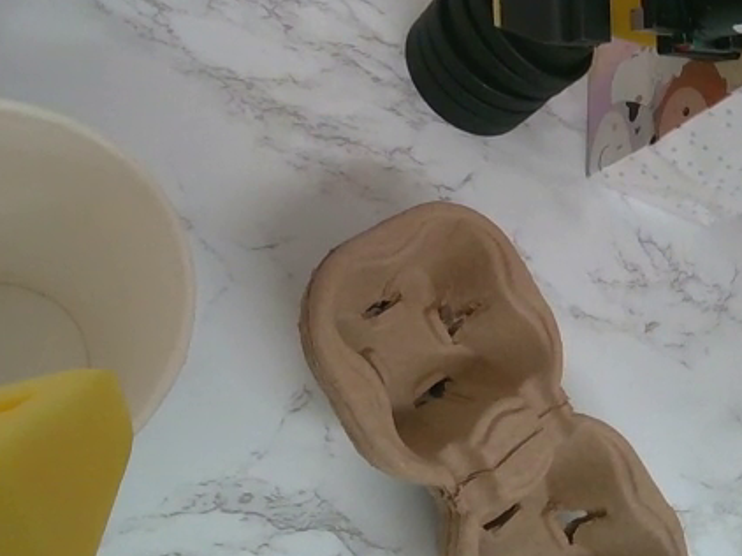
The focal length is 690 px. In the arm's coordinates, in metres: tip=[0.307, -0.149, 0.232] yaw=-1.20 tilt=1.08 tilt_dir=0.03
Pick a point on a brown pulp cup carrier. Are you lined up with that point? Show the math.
Brown pulp cup carrier: at (452, 379)
Where the gripper would land if it went straight down: (174, 490)
Gap right in the image ~ 0.112 m
Gap up in the image ~ 0.053 m
Image right, in the arm's axes = (cos(yaw), sin(yaw)) = (cos(-1.20), sin(-1.20)) = (0.362, -0.932)
Image up, in the arm's axes = (-sin(yaw), cos(yaw)) = (0.932, 0.362)
Move = gap right * image right + gap up * image up = 0.112 * (0.362, -0.932) + 0.053 * (0.932, 0.362) = (0.090, -0.085) m
New position = tip + move = (0.307, -0.149) + (0.090, -0.085) = (0.397, -0.234) m
Distance to move = sqrt(0.090**2 + (-0.085)**2) = 0.124 m
Lined up (within 0.02 m)? 0.124 >= 0.02, so no
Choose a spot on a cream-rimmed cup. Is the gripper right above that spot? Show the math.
Cream-rimmed cup: at (14, 256)
Where the gripper would land if it went straight down: (174, 490)
Gap right in the image ~ -0.070 m
Gap up in the image ~ 0.060 m
Image right, in the arm's axes = (cos(yaw), sin(yaw)) = (cos(-1.20), sin(-1.20)) = (0.362, -0.932)
Image up, in the arm's axes = (-sin(yaw), cos(yaw)) = (0.932, 0.362)
Move = gap right * image right + gap up * image up = -0.070 * (0.362, -0.932) + 0.060 * (0.932, 0.362) = (0.031, 0.087) m
New position = tip + move = (0.307, -0.149) + (0.031, 0.087) = (0.338, -0.062) m
Distance to move = sqrt(0.031**2 + 0.087**2) = 0.092 m
Lined up (within 0.02 m)? 0.092 >= 0.02, so no
